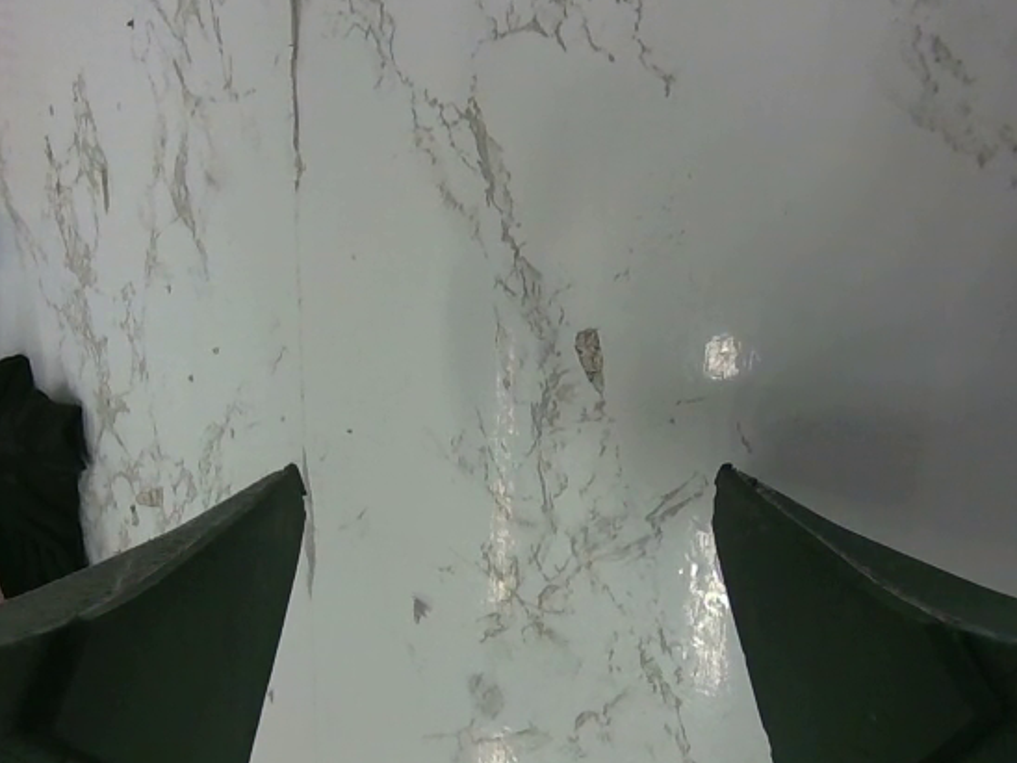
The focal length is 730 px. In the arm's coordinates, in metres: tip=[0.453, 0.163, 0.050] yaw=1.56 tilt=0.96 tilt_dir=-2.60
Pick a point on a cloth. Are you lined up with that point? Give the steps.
Cloth: at (19, 440)
Going straight down, the gripper lands at: (594, 461)
Offset right in the image ≈ -0.314 m
Offset up in the image ≈ -0.022 m (measured parallel to the ground, though from here the point appears above the landing spot)
Image right, in the arm's axes = (cos(yaw), sin(yaw)) = (cos(1.56), sin(1.56)) = (0.011, 1.000)
Image up, in the arm's axes = (-sin(yaw), cos(yaw)) = (-1.000, 0.011)
Move = offset right * image right + offset up * image up = -0.314 * (0.011, 1.000) + (-0.022) * (-1.000, 0.011) = (0.019, -0.314) m
Target = tip + move = (0.453, 0.163) + (0.019, -0.314) = (0.472, -0.151) m
Length of the move = sqrt(0.019^2 + (-0.314)^2) = 0.315 m
Lined up (within 0.02 m)? 0.315 >= 0.02, so no
